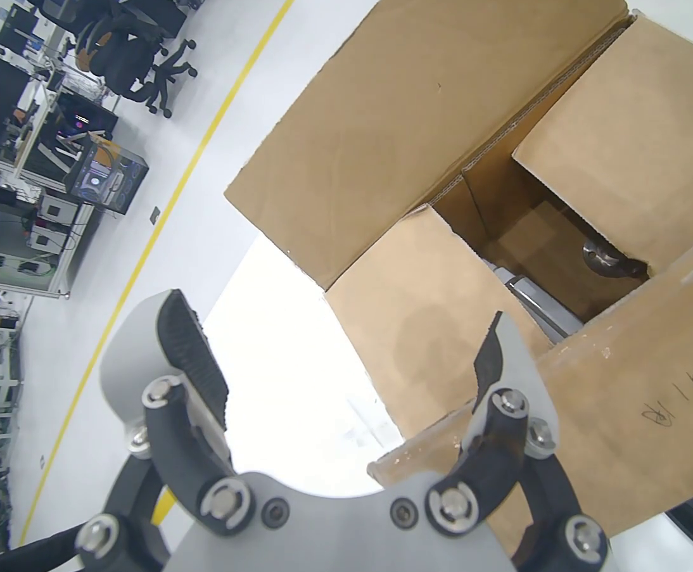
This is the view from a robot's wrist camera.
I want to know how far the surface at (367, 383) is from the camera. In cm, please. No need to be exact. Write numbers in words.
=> Forty-one centimetres.
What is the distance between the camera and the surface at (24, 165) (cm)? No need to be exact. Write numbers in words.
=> Two hundred twenty centimetres.
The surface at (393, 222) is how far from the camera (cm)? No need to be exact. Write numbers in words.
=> Twenty-five centimetres.
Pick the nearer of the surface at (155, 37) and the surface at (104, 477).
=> The surface at (104, 477).
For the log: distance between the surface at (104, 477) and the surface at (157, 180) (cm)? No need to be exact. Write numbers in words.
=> Two hundred fifteen centimetres.
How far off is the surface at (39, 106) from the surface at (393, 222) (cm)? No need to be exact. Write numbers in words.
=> Three hundred forty-nine centimetres.
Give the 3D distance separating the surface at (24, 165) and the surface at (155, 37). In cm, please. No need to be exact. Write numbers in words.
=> One hundred forty-three centimetres.
